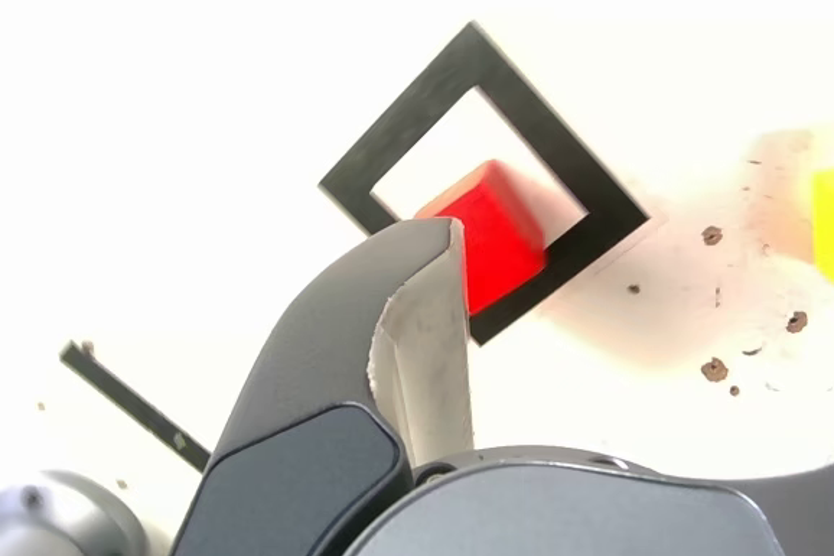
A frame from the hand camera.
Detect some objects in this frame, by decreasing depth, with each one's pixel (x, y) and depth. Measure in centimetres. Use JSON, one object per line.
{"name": "black strip", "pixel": [81, 363], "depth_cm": 31.4}
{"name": "black square frame", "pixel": [471, 59], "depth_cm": 21.9}
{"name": "red block", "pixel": [504, 241], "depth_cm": 20.1}

